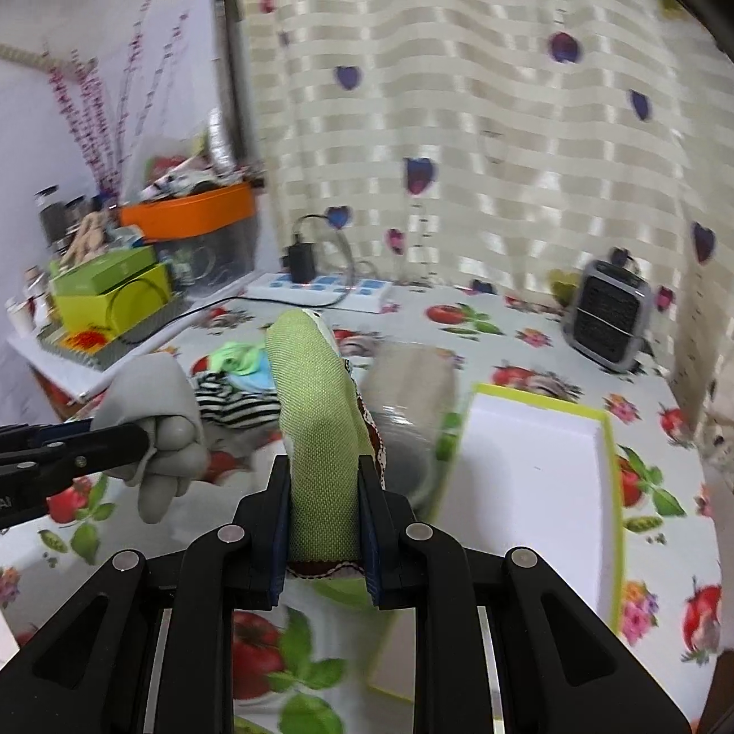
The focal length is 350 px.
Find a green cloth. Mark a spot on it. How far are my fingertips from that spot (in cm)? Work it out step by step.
Where the fingertips would meet: pixel (322, 474), depth ≈ 12.9 cm
Green cloth: pixel (326, 437), depth ≈ 10.6 cm
Ahead = object depth - fingertip depth = 10.6 - 12.9 = -2.3 cm
Right of the fingertips ≈ 0.1 cm
Down from the fingertips ≈ -1.9 cm
Total distance = √(ahead² + right² + down²) = √((-2.3)² + 0.1² + (-1.9)²) = 3.0 cm
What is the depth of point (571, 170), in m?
0.349
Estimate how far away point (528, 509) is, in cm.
23.0
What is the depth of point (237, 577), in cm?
6.6
